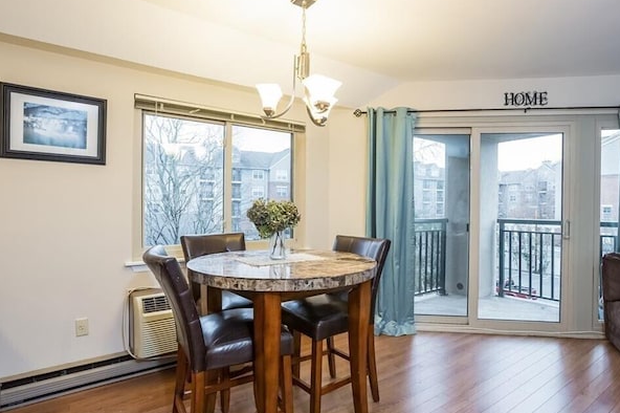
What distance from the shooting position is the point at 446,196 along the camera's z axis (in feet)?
12.2

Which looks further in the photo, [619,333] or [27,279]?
[619,333]

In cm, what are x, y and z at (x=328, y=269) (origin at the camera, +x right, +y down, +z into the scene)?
(9, 31, 182)

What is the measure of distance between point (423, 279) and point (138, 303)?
263cm

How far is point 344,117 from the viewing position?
3731mm

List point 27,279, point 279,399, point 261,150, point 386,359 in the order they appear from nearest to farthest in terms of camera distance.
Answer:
point 279,399, point 27,279, point 386,359, point 261,150

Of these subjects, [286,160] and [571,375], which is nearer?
[571,375]

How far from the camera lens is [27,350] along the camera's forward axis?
7.42 ft

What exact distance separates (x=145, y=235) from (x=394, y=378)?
2.04m

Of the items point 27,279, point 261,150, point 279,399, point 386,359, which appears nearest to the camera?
point 279,399

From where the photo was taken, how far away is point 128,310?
2.59 m

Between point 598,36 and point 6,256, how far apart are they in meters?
4.05

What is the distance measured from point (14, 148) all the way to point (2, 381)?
133 cm

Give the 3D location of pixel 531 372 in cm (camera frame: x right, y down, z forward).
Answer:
(157, 118, 266)

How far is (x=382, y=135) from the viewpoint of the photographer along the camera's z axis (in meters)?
3.51

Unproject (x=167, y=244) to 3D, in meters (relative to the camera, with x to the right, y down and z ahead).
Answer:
(-1.10, 0.29, 2.91)

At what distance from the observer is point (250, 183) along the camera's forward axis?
132 inches

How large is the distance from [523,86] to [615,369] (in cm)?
242

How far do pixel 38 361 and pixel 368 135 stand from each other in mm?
3031

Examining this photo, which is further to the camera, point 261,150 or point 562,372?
point 261,150

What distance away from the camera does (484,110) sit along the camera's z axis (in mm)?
3479

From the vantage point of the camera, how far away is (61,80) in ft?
7.70

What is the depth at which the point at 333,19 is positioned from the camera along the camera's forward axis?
7.95 feet
